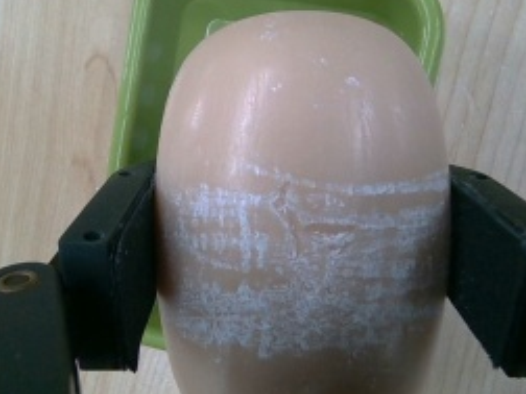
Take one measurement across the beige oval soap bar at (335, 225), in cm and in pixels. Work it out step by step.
Physical span ≈ 4.8 cm
Edges: (159, 225), (447, 225)
Span in the image = 447 − 159 = 288 px
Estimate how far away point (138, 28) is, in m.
0.134
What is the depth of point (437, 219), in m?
0.073
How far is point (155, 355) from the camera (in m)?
0.184
